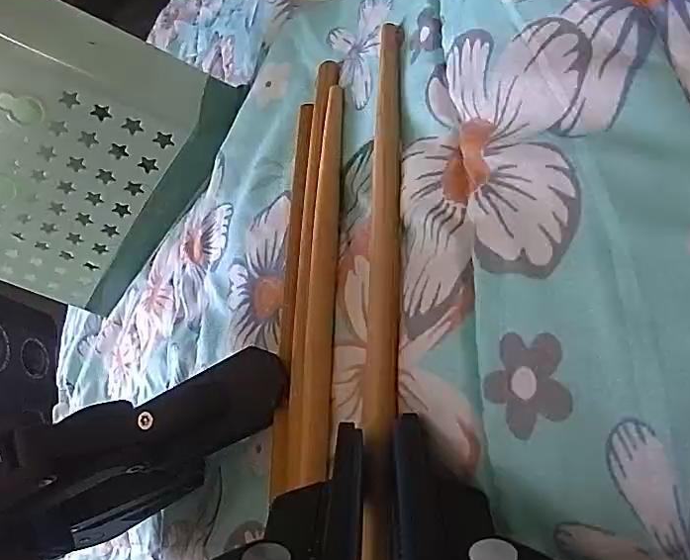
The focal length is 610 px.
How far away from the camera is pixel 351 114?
17.8 cm

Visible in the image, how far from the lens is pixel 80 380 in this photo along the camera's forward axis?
363 mm

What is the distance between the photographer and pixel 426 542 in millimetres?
81

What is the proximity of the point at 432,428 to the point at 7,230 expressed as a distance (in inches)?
11.62

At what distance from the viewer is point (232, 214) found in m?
0.224

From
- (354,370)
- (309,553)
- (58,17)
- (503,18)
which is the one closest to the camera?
(309,553)

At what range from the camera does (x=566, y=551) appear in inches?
3.13

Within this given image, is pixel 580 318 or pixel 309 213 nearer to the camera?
pixel 580 318

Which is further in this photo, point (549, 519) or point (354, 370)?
point (354, 370)

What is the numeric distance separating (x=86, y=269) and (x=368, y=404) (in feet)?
0.893

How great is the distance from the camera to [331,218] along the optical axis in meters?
0.166

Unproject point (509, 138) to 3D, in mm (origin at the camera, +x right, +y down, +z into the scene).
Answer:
(32, -28, 114)

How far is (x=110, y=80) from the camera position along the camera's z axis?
24.8 cm

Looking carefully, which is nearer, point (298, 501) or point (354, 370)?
point (298, 501)

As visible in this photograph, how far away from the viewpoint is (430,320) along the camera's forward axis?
0.121 metres

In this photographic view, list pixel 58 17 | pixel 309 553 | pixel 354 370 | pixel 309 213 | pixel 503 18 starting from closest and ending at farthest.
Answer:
pixel 309 553, pixel 503 18, pixel 354 370, pixel 309 213, pixel 58 17

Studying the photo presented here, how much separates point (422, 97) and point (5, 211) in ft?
0.840

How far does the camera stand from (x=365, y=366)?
0.426 feet

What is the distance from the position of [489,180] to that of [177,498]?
0.165m

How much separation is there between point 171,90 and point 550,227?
0.223 meters

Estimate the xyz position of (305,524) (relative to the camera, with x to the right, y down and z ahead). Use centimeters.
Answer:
(-0.6, 3.8, 8.9)

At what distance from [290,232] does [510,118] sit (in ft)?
0.286

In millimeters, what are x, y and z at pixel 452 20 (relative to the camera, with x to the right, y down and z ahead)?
(26, -65, 140)
